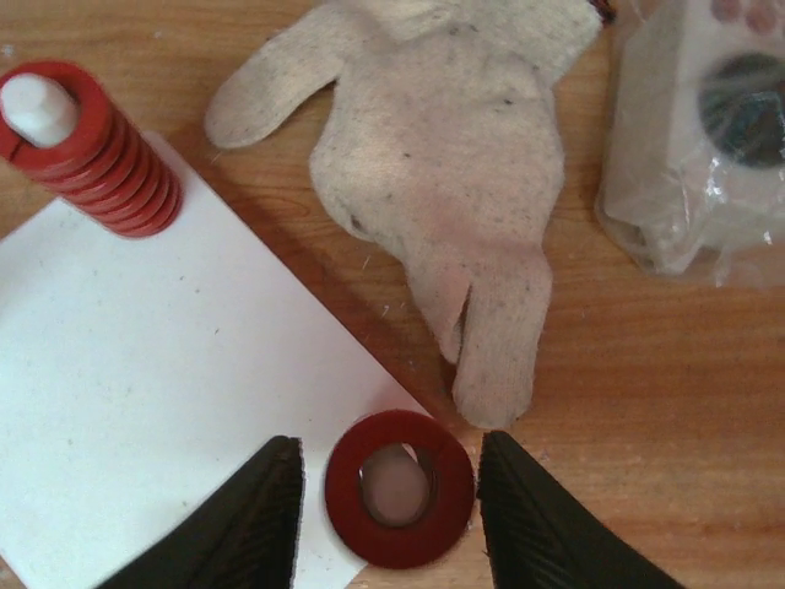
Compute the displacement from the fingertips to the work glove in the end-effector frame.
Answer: right: 14 mm, up: 40 mm, forward: 93 mm
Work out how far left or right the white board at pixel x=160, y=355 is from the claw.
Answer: left: 76 mm
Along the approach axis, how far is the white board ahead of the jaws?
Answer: 56 mm
